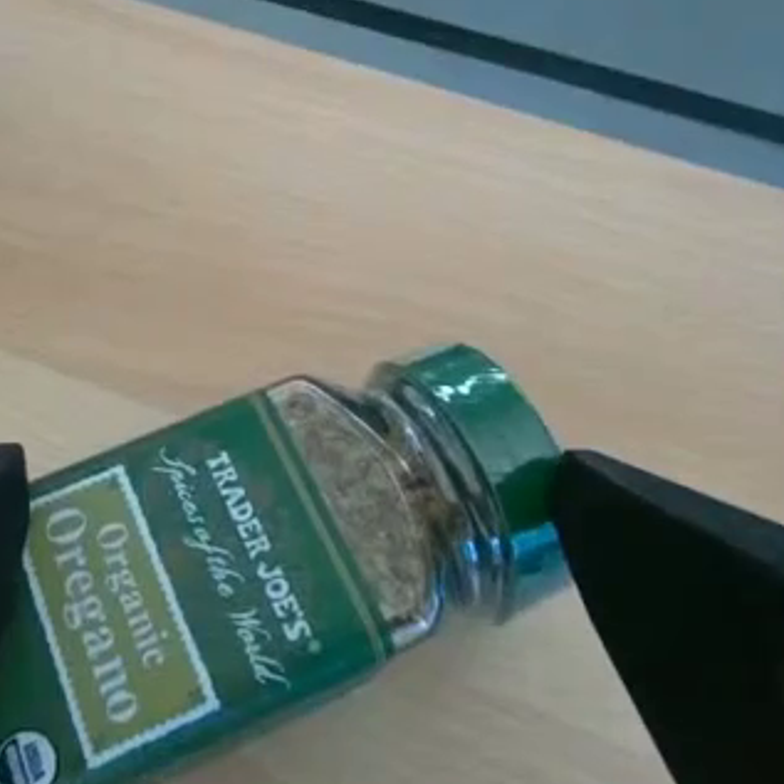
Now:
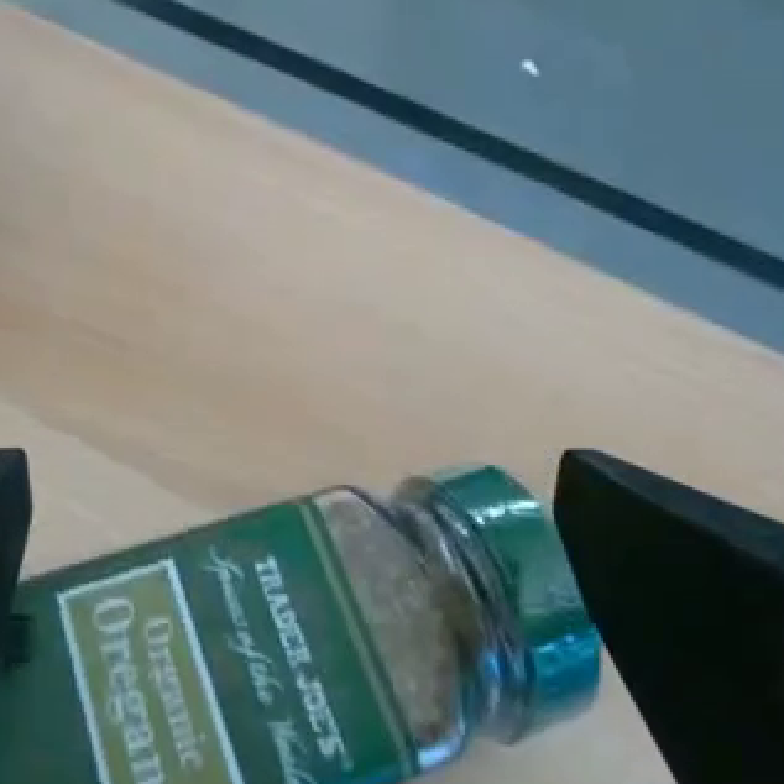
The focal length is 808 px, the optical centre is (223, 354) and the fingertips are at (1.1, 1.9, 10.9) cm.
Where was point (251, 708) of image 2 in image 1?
[211, 601]
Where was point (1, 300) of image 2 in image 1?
out of view
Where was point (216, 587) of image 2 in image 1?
[169, 487]
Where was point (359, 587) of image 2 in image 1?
[320, 474]
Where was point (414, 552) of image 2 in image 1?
[376, 435]
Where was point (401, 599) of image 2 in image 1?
[366, 482]
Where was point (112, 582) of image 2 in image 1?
[62, 494]
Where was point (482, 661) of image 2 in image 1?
[456, 539]
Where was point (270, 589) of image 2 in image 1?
[225, 484]
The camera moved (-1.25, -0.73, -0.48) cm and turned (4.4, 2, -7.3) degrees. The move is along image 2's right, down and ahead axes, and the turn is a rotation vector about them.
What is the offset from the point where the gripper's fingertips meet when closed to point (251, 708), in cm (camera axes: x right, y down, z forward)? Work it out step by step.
In image 1: (211, 601)
Lens distortion: small
With the camera's turn undone = (211, 601) rotated by (-4.4, -2, 7.3) degrees = (146, 665)
Parallax in x = 146 - 251 = -105 px
Pixels from centre = 146 - 223 = -77 px
Depth = (focal length * move right - pixels from centre * move ahead) / parallax = (808 * (-1.25) - (-77) * (-0.48)) / (-105) = (-1010 - 36.96) / (-105) = -1046.96 / (-105) = 10.0 cm
Right of the camera = (x - centre x) * depth / focal length = (251 - 223) * 10.0 / 808 = 0.3 cm
Down from the camera = (y - centre y) * depth / focal length = (708 - 354) * 10.0 / 808 = 4.4 cm
Offset = (right, down, depth) - fingertips = (0.3, 4.4, 10.0) - (1.1, 1.9, 10.9) = (-0.8, 2.5, -0.9) cm
Would closing now pinch that exact spot? no
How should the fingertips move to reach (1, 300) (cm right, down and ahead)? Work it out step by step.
In image 1: out of view, so can't triangulate
Estimated depth ≈ 18.5 cm
Right of the camera = (x - centre x) * depth / focal length = (1 - 223) * 18.5 / 808 = -5.1 cm
Down from the camera = (y - centre y) * depth / focal length = (300 - 354) * 18.5 / 808 = -1.2 cm
Offset = (right, down, depth) - fingertips = (-5.1, -1.2, 18.5) - (1.1, 1.9, 10.9) = (-6.2, -3.1, 7.6) cm
Would closing now pinch that exact spot? no
